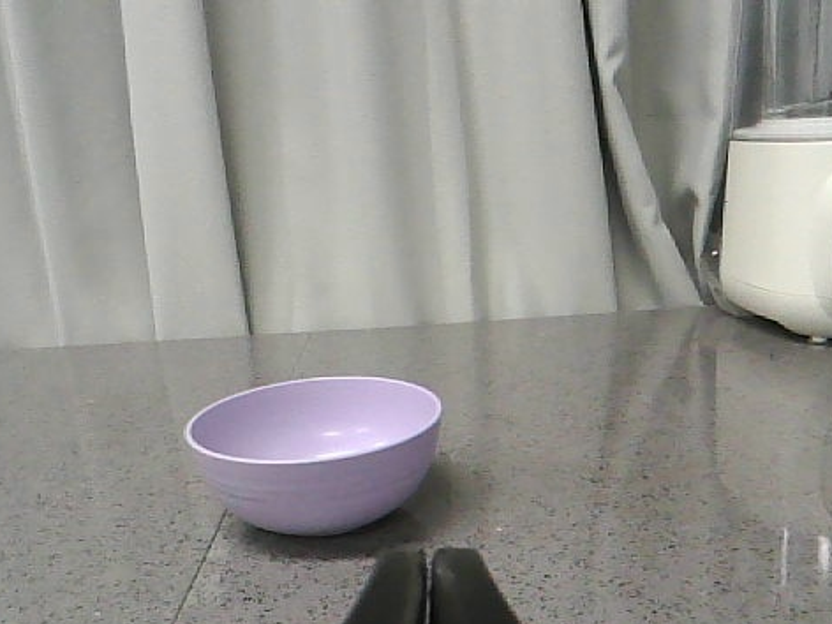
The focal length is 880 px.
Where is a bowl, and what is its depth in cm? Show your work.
Location: (339, 468)
Opposite edges: (197, 462), (433, 450)
Apparent span = sqrt((433 - 197)^2 + (462 - 450)^2) = 236 px
Real span ≈ 11.5 cm
Depth = focal length * real span / apparent span = 880 * 11.5 / 236 = 42.9 cm
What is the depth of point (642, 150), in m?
0.883
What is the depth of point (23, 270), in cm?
89.8
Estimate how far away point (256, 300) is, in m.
0.909
